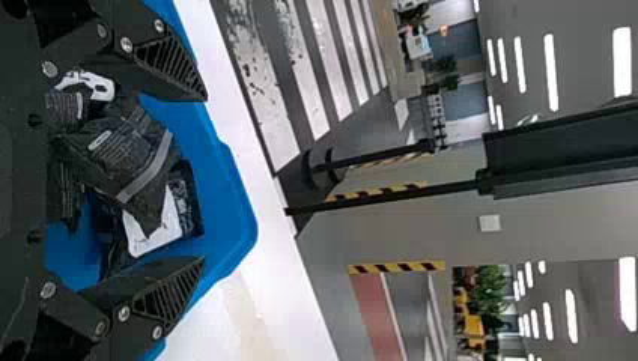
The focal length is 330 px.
[request] Which is the closer of the two, the spot at x=366, y=101 or the spot at x=164, y=221? Tell me briefly.
[reply] Should be the spot at x=164, y=221.
[request] Order the spot at x=446, y=53 and the white label seen at x=158, y=233 by distance to the camera: which is closest? Tell me briefly.
[reply] the white label seen at x=158, y=233
[request] Are the camera and the top black pkt seen at x=121, y=151 separated by more than 0.59 feet?
[reply] Yes.
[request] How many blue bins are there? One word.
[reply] One
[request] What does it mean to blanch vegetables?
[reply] Boil briefly, then chill in ice water
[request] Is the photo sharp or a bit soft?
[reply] A bit soft and grainy
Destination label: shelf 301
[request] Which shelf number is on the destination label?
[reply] Shelf 301
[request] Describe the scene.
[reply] A blue bin holding dark packets sits on a white surface, with black gripper fingers reaching over it. The view is turned sideways, and behind it is a large indoor space with striped floor markings, yellow-and-black hazard tape, plants and bright ceiling lights.
